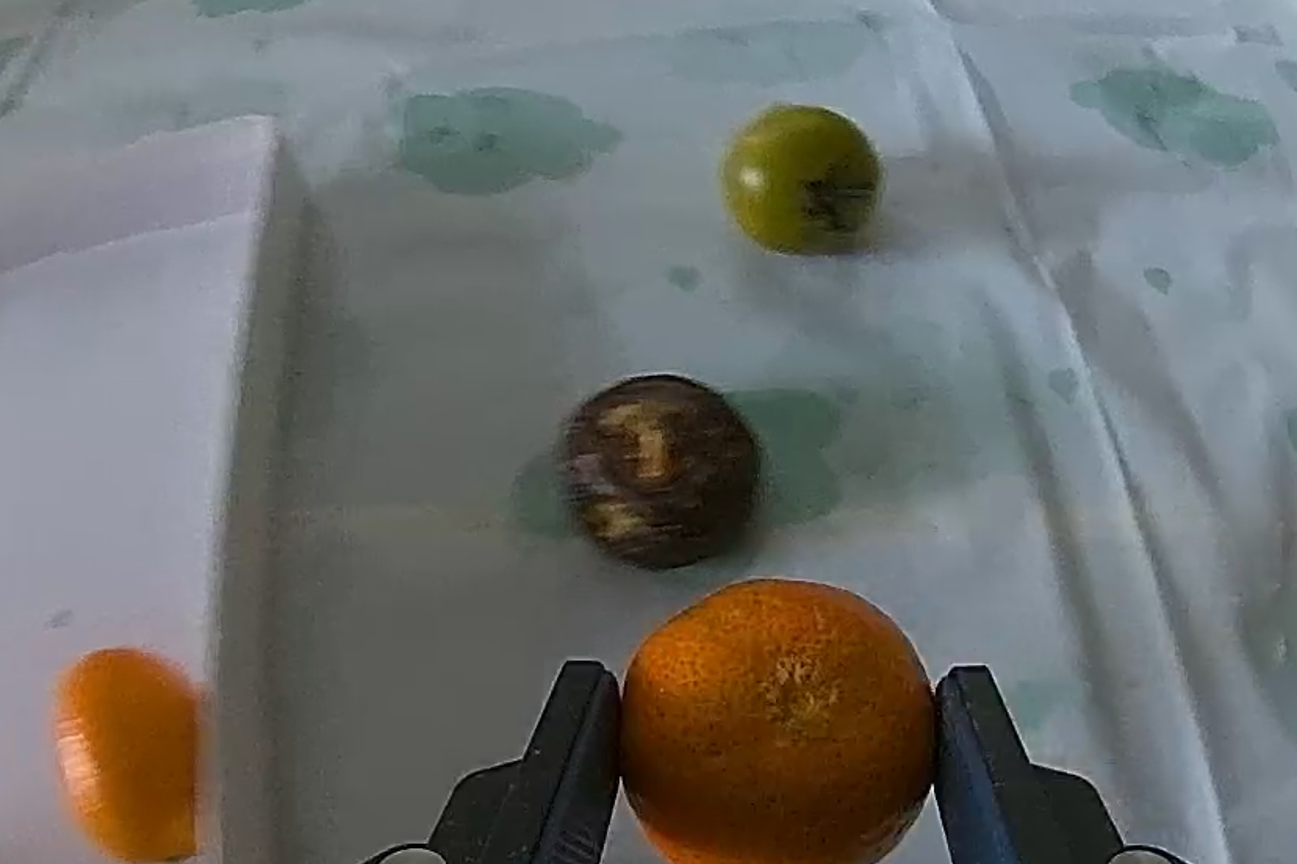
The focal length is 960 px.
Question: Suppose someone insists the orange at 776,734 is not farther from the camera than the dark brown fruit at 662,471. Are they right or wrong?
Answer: Right.

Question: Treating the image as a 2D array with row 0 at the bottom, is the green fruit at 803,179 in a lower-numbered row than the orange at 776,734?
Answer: No.

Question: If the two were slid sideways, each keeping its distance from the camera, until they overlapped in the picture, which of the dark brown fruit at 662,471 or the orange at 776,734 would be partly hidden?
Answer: The dark brown fruit.

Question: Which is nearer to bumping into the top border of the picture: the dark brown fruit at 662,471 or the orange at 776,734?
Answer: The dark brown fruit.

